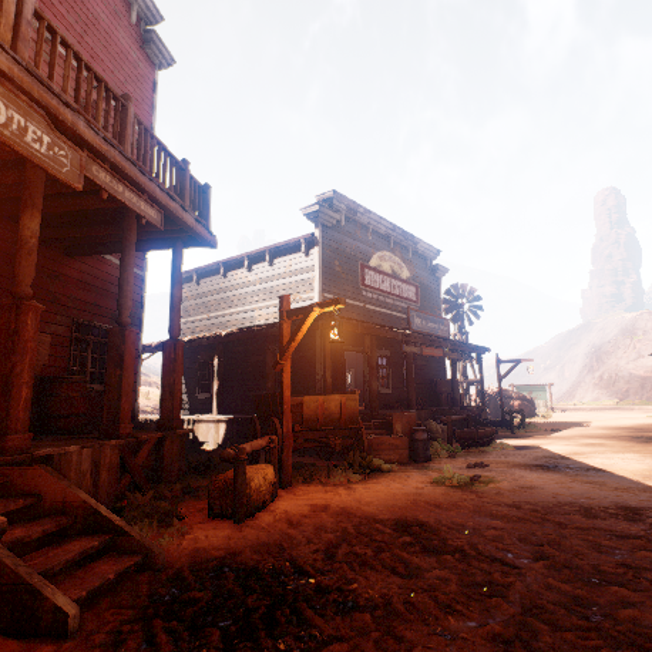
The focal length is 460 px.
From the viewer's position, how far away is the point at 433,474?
873 centimetres

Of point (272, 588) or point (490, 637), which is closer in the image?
point (490, 637)

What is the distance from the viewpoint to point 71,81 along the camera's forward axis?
405 inches

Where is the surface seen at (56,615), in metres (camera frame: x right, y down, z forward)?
(-1.75, 1.89, 3.13)

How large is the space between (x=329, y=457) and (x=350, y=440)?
61.9 inches

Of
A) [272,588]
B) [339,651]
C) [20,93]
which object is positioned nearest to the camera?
[339,651]

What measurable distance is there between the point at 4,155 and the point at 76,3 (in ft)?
23.1

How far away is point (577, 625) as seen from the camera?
9.55ft

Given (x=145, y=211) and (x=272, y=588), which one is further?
(x=145, y=211)

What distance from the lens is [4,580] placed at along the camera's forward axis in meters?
3.22

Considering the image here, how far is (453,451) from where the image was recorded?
11.1 meters

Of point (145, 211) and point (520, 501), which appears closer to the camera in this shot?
point (520, 501)

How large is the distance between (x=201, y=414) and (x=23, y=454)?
12.6 m

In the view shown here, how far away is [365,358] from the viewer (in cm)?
1747

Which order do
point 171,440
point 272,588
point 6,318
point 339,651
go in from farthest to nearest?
point 171,440, point 6,318, point 272,588, point 339,651

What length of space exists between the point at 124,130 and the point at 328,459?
8067 mm

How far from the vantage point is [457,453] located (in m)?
11.9

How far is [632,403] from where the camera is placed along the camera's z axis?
5015 centimetres

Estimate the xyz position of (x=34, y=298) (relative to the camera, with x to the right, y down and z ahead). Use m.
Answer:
(-5.60, -0.55, 9.11)

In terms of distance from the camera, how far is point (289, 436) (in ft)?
26.4

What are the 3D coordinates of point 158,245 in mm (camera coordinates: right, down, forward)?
(-3443, -1676, 9597)

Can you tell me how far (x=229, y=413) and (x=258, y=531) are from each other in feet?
41.7

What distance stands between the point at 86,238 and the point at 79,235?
316mm
